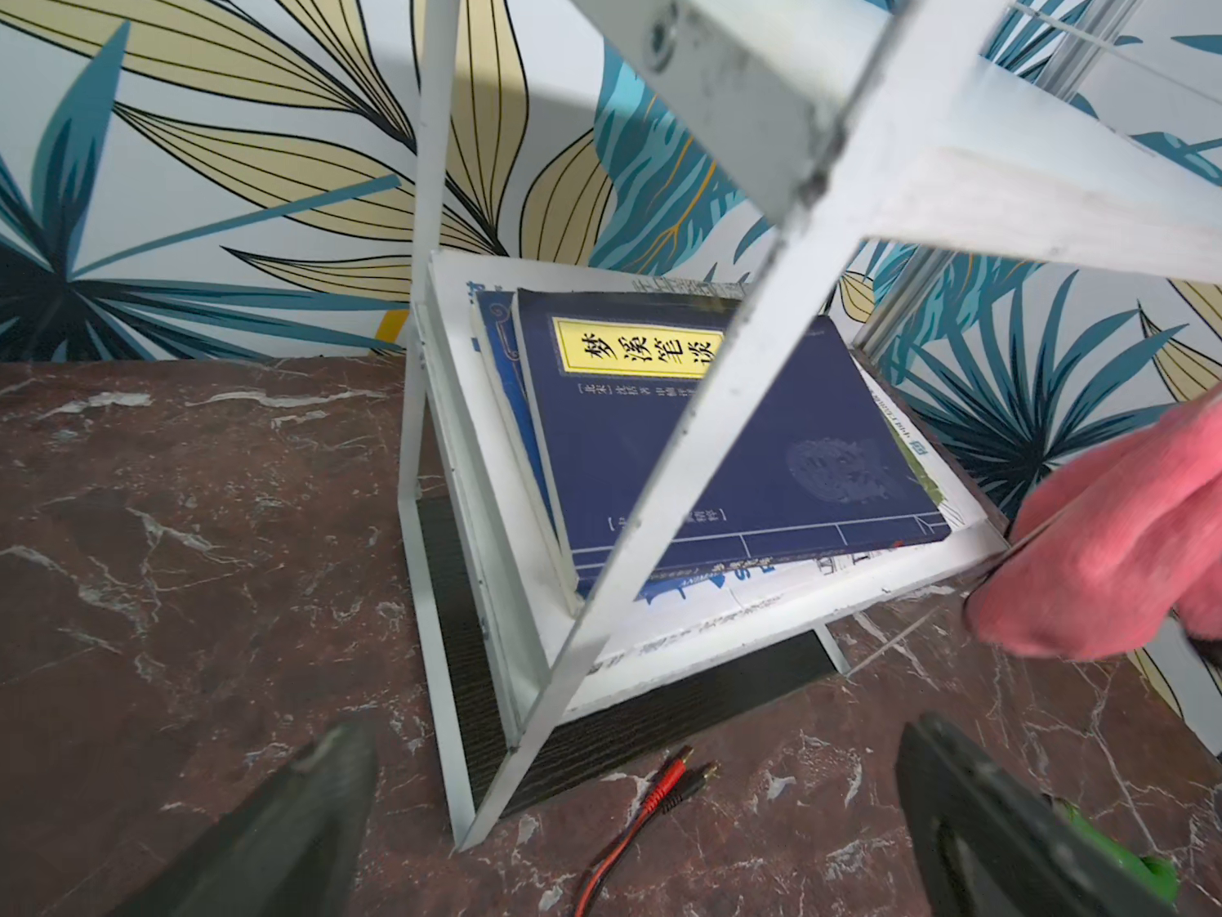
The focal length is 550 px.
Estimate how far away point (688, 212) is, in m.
0.555
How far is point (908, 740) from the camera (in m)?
0.088
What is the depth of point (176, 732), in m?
0.277
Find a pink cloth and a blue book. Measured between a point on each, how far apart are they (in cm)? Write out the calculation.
Pink cloth: pixel (1179, 530), depth ~ 24.2 cm
Blue book: pixel (813, 489), depth ~ 23.8 cm
Offset across the image ~ 16.4 cm
Depth offset = 24.2 - 23.8 = 0.4 cm
Distance = sqrt(offset across the image**2 + depth offset**2) = sqrt(16.4**2 + 0.4**2) = 16.4 cm
